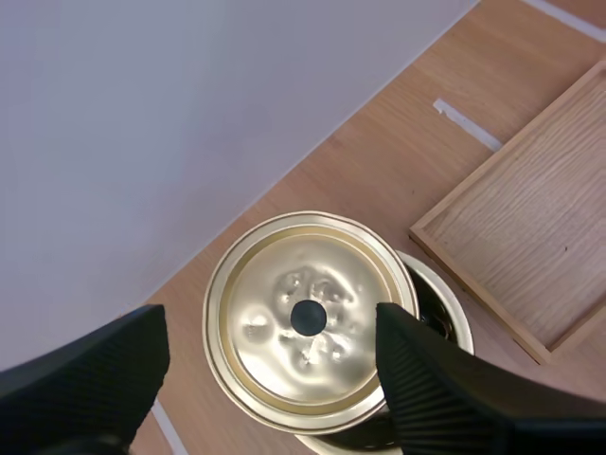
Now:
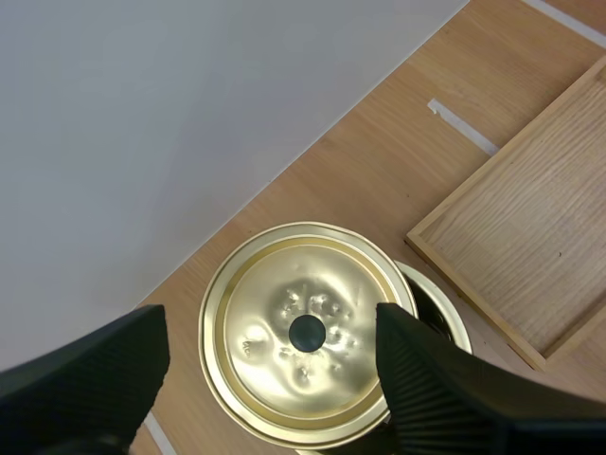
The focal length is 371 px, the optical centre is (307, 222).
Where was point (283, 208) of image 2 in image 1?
[291, 204]
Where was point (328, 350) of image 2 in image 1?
[328, 335]
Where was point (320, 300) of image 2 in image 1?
[321, 285]
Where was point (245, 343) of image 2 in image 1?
[248, 327]
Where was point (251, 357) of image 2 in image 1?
[253, 341]
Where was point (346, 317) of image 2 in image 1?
[346, 302]
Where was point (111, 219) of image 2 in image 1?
[124, 206]
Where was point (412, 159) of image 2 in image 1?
[417, 157]
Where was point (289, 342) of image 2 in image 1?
[290, 326]
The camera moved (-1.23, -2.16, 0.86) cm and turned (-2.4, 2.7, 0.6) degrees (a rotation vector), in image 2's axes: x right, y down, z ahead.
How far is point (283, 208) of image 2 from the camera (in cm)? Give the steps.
In image 1: (291, 204)
Lens distortion: small
Without the rotation = (291, 204) rotated by (2.4, -2.7, -0.6) degrees = (273, 189)
Shift in y = 189 - 208 = -19 px
Pixels from centre = 189 - 222 = -33 px
Depth = (focal length * move down - pixels from centre * move ahead) / shift = (371 * (-2.16) - (-33) * 0.86) / (-19) = (-801.36 - (-28.38)) / (-19) = -772.98 / (-19) = 40.7 cm
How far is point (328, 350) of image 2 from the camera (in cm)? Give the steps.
In image 1: (328, 335)
Lens distortion: small
Without the rotation = (328, 335) rotated by (2.4, -2.7, -0.6) degrees = (311, 318)
Shift in y = 318 - 350 = -32 px
Pixels from centre = 318 - 222 = 96 px
Depth = (focal length * move down - pixels from centre * move ahead) / shift = (371 * (-2.16) - 96 * 0.86) / (-32) = (-801.36 - 82.56) / (-32) = -883.92 / (-32) = 27.6 cm
